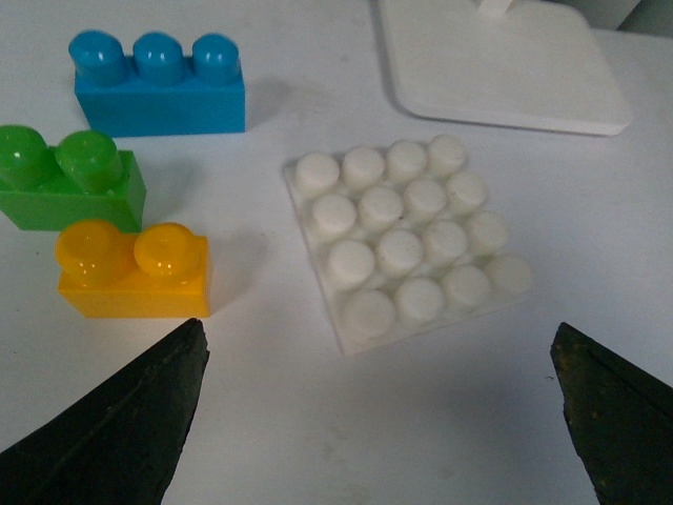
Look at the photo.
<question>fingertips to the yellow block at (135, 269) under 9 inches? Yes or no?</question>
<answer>Yes</answer>
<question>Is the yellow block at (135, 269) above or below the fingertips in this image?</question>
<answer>Above</answer>
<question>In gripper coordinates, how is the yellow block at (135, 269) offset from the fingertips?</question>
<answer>Left 3.9 inches, down 1.1 inches, forward 3.2 inches</answer>
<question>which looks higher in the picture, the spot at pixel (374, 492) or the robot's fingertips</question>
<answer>The robot's fingertips</answer>
